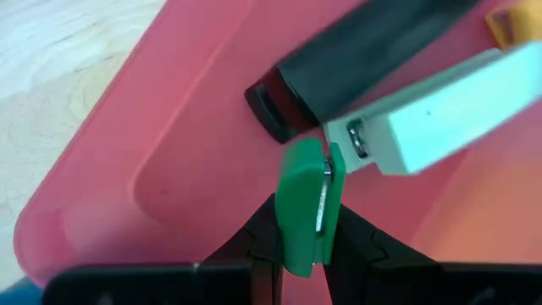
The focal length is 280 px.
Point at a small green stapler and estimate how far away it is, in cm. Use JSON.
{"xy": [302, 199], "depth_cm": 7.3}
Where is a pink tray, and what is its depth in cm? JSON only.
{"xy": [177, 161], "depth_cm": 15.3}
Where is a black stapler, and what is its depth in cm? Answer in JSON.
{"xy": [356, 69], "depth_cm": 10.7}
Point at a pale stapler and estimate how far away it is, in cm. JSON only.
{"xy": [440, 114], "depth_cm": 11.3}
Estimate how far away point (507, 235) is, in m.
0.19
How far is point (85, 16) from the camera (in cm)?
14.1
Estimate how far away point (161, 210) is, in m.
0.15
